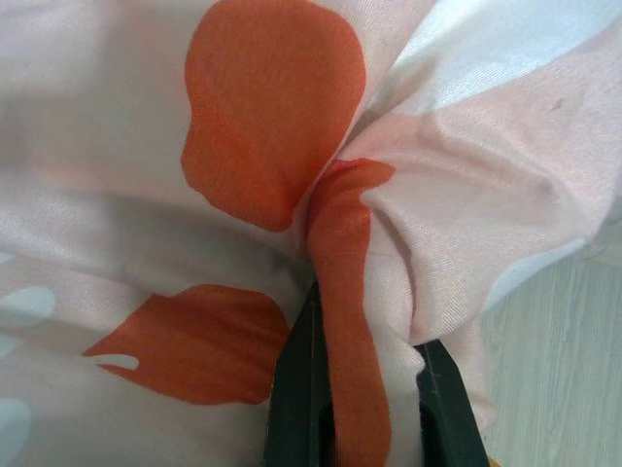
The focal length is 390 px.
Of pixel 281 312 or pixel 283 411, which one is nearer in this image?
pixel 283 411

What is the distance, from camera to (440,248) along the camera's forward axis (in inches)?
2.58

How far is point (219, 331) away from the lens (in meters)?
0.093

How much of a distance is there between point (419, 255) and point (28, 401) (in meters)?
0.087

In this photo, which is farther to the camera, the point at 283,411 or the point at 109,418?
the point at 109,418

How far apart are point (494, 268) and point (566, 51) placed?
0.049 metres

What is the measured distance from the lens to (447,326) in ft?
0.217

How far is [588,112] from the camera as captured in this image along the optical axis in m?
0.082

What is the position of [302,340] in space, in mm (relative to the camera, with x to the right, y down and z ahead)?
(-2, 19, 69)

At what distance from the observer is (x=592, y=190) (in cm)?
8.2

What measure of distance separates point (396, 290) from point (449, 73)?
0.151ft

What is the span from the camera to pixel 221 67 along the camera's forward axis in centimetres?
6.7

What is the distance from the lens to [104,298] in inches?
3.50

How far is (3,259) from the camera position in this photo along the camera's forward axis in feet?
0.272

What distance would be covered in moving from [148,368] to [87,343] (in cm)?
1.5

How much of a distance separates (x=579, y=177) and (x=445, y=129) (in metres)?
0.031

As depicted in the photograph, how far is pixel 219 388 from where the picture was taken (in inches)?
3.52

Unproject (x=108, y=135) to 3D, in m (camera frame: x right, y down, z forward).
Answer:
(-0.038, -0.017, 0.073)

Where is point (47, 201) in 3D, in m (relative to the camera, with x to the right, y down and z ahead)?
(-0.054, -0.006, 0.080)

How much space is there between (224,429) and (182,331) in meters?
0.024
